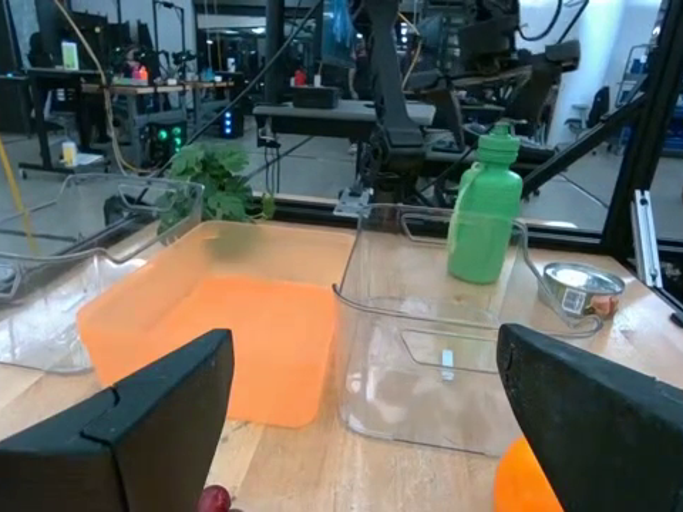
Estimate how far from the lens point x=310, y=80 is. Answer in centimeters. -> 126.8 centimeters from the camera.
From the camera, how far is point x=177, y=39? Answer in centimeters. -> Point x=177, y=39 sits about 364.8 centimeters away.
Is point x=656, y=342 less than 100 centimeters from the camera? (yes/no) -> yes
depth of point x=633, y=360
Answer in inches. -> 17.6 inches from the camera.
